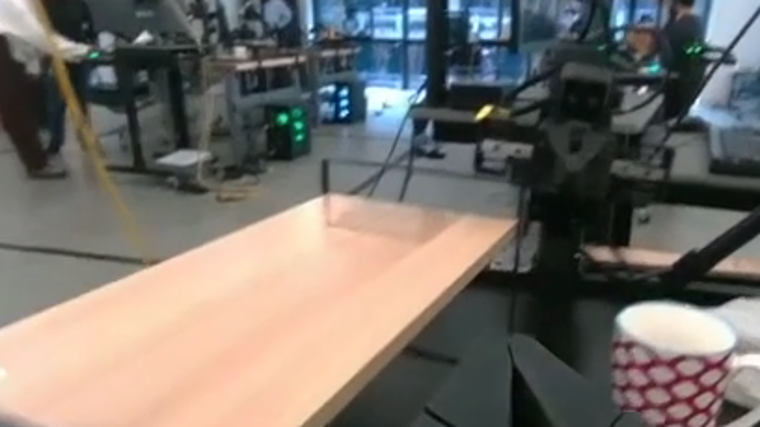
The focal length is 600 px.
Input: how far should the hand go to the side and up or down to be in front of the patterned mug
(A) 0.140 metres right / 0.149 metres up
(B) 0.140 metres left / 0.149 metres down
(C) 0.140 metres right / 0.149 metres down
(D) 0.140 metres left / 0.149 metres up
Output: C
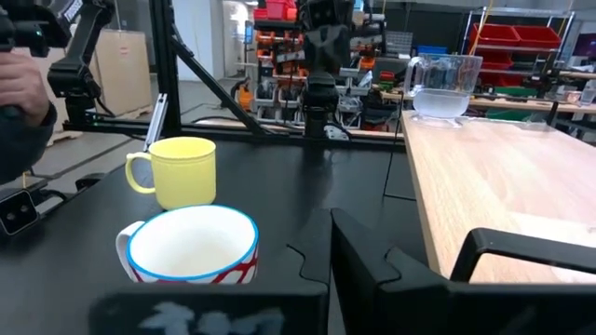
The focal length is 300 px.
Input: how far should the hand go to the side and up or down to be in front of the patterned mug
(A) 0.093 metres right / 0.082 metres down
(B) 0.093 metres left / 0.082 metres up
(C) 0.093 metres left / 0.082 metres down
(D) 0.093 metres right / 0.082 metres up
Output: C
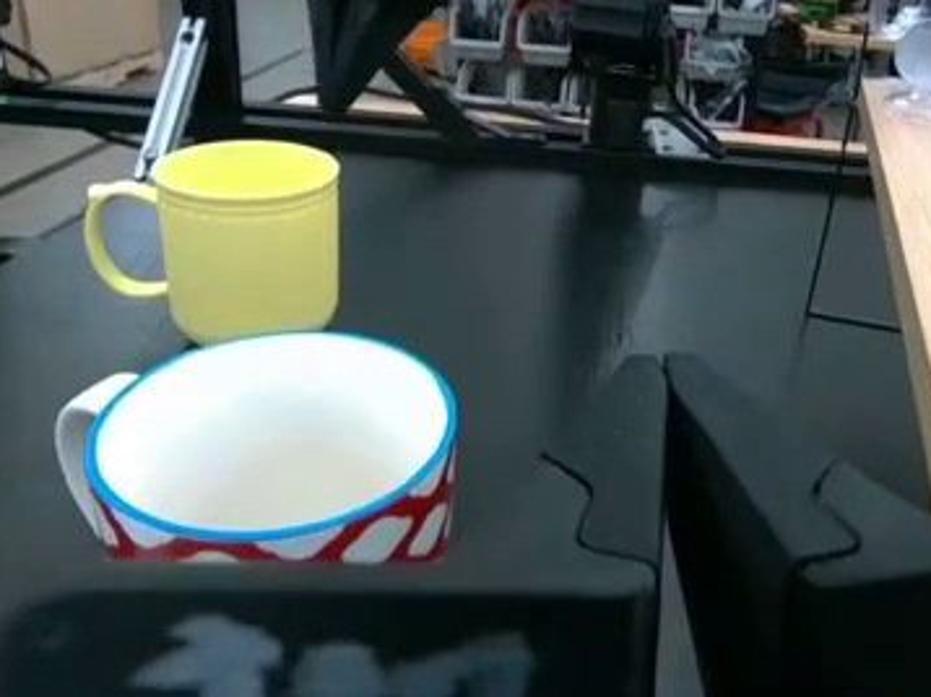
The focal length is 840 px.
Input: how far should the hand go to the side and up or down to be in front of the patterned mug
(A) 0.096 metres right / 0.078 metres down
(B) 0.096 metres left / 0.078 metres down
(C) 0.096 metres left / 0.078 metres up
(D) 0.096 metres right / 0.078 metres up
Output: B
